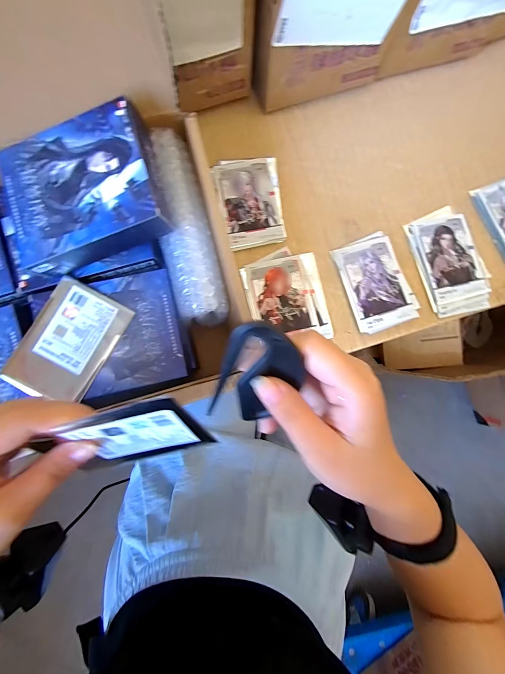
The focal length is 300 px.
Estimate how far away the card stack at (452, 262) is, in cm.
35.6
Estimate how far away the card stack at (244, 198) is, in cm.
34.8
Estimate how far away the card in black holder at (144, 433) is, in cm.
18.2
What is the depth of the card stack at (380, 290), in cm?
34.9
